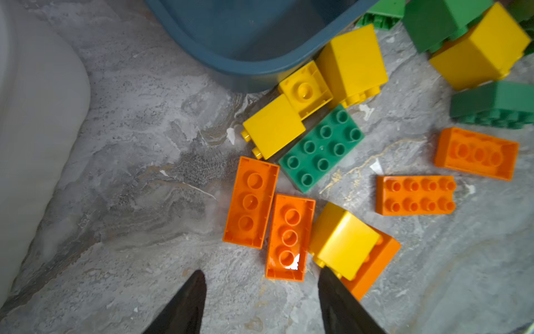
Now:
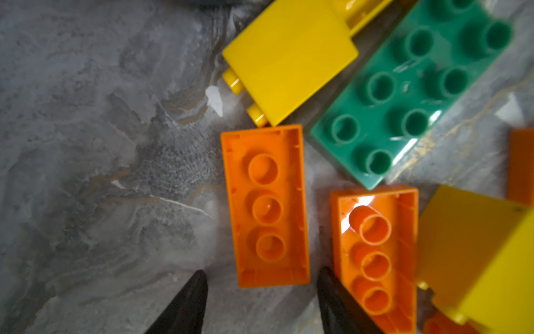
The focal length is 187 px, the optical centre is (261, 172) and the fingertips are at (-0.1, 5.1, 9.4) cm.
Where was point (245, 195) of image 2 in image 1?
[241, 192]
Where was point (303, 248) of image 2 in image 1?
[263, 228]
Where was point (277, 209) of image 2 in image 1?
[255, 203]
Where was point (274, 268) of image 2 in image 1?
[245, 235]
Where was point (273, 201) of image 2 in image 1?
[254, 198]
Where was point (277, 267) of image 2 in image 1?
[246, 235]
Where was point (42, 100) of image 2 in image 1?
[129, 117]
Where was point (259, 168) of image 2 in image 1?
[253, 180]
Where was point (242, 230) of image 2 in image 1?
[234, 211]
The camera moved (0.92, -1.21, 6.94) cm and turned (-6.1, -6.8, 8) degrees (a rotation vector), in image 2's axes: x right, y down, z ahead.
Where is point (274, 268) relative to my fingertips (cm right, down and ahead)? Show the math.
In image 1: (245, 235)
Lens distortion: small
With the camera's turn undone = (245, 235) rotated by (6.1, 6.8, -8) degrees = (275, 214)
Disparity in y = 214 - 268 = -54 px
Pixels from centre = 214 - 172 = 42 px
Depth = (focal length * move down - pixels from centre * move ahead) / disparity = (187 * (-1.21) - 42 * 6.94) / (-54) = (-226.27 - 291.48) / (-54) = -517.75 / (-54) = 9.6 cm
Right of the camera ≈ 0.7 cm
Down from the camera ≈ 4.6 cm
Offset = (right, down, depth) - fingertips = (0.7, 4.6, 9.6) - (-0.1, 5.1, 9.4) = (0.8, -0.5, 0.2) cm
Between the fingers? yes
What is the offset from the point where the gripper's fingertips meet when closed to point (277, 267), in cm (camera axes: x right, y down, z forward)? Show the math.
In image 1: (246, 235)
Lens distortion: small
With the camera's turn undone = (246, 235) rotated by (6.1, 6.8, -8) degrees = (276, 213)
Disparity in y = 213 - 267 = -54 px
Pixels from centre = 213 - 172 = 41 px
Depth = (focal length * move down - pixels from centre * move ahead) / disparity = (187 * (-1.21) - 41 * 6.94) / (-54) = (-226.27 - 284.54) / (-54) = -510.81 / (-54) = 9.5 cm
Right of the camera ≈ 0.8 cm
Down from the camera ≈ 4.5 cm
Offset = (right, down, depth) - fingertips = (0.8, 4.5, 9.5) - (-0.1, 5.1, 9.4) = (0.9, -0.6, 0.1) cm
Between the fingers? yes
